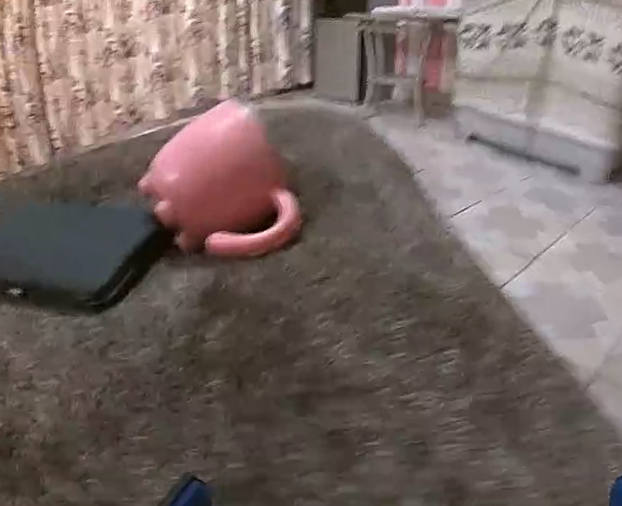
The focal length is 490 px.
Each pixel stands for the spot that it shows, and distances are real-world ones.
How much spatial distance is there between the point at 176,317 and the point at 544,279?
1.097 meters

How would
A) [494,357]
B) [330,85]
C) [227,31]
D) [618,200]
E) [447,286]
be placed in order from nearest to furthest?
[494,357] < [447,286] < [618,200] < [227,31] < [330,85]

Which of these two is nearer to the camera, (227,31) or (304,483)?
(304,483)

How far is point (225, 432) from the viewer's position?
6.73 inches

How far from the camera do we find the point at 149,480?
15.5cm

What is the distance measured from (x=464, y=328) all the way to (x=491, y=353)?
1.8 centimetres

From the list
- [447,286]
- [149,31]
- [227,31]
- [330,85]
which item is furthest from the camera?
[330,85]

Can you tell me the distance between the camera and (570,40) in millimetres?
1516

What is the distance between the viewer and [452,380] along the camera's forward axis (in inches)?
7.25

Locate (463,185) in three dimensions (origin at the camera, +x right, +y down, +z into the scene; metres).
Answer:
(0.516, -0.242, 1.618)

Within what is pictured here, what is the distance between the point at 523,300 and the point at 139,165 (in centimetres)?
92.8

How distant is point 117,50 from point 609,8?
2195 millimetres

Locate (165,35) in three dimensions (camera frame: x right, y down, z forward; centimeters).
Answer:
(-81.1, -117.1, 234.3)

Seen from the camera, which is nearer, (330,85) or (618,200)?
(618,200)

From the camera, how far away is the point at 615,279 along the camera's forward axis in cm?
109.8

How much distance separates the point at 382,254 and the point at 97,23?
2.432 metres

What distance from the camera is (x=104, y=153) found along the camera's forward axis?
0.426 metres

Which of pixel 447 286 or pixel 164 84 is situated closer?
pixel 447 286

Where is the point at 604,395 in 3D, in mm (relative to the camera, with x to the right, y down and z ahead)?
(549, 259, 767)

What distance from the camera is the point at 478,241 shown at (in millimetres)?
1288

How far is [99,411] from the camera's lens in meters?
0.185

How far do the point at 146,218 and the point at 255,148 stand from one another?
0.086m

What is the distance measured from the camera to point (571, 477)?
0.136m
